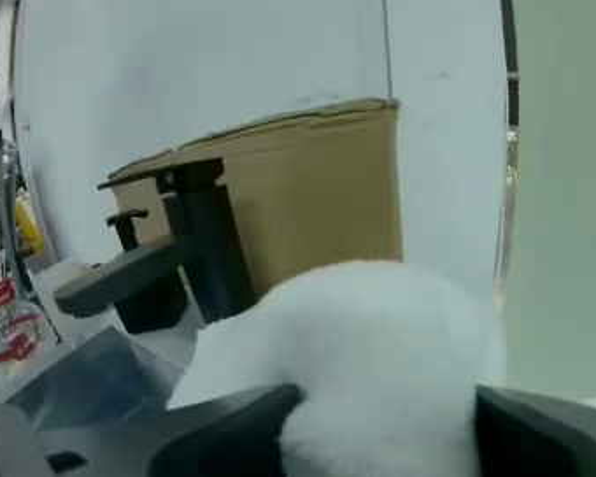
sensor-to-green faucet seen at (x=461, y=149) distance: Not in frame
faucet (x, y): (x=198, y=253)
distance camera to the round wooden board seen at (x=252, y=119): Not in this picture
the surface at (x=330, y=144) depth value: 23 cm
